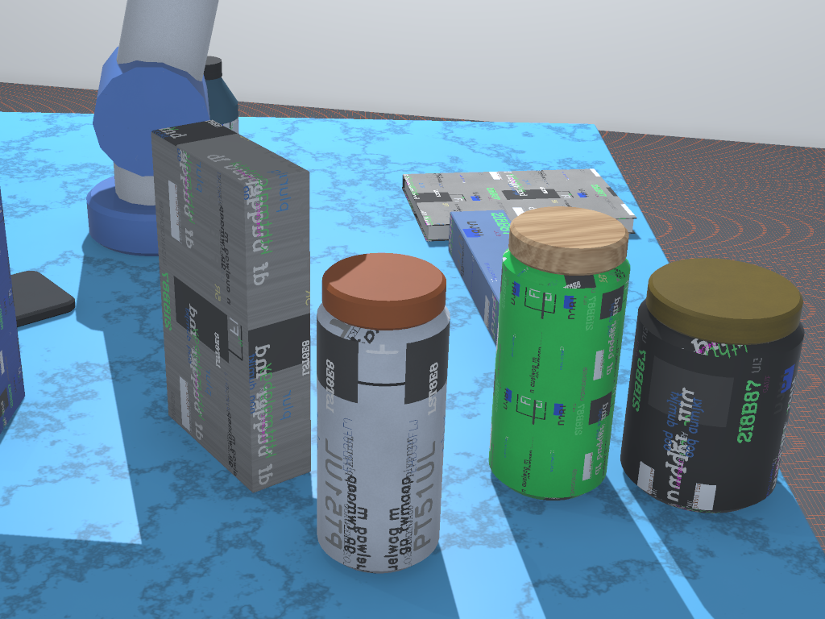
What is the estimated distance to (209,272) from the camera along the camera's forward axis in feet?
2.195

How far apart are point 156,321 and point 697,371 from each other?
1.317 feet

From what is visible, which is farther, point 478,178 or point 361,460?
point 478,178

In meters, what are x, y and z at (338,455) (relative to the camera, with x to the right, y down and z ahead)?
(-0.036, 0.071, 0.603)

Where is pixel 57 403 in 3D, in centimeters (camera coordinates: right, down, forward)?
(-22.0, 5.8, 77.4)

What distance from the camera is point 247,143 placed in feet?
2.199

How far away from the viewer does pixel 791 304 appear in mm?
655

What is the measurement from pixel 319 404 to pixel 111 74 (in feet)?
1.427

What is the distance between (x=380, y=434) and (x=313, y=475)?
0.133m

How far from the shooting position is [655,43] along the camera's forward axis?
370.6cm

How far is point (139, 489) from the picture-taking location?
0.693 m

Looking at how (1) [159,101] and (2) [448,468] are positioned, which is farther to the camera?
(1) [159,101]

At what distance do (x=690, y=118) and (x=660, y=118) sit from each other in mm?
89

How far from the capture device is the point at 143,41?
931 mm

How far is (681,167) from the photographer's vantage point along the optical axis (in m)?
3.560

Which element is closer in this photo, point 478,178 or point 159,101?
point 159,101

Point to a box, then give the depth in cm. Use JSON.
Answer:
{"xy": [235, 298], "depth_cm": 65.1}

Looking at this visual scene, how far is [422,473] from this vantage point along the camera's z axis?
60.9 cm

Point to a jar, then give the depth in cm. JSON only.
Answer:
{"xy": [381, 410], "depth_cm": 58.5}
